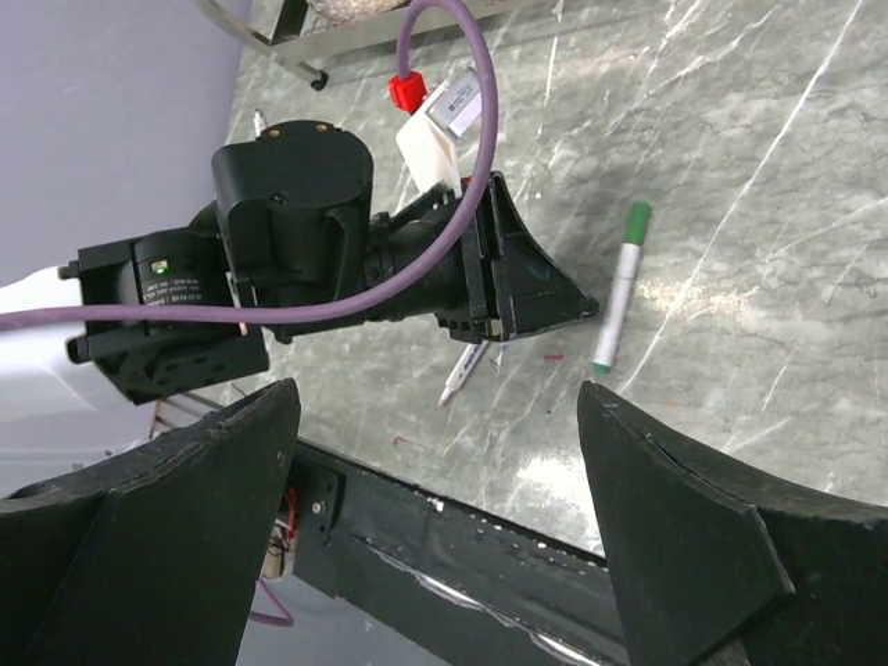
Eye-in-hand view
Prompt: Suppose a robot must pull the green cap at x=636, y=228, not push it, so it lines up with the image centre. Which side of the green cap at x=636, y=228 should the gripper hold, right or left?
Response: left

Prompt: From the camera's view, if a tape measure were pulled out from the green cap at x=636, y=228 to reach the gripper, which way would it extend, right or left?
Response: left

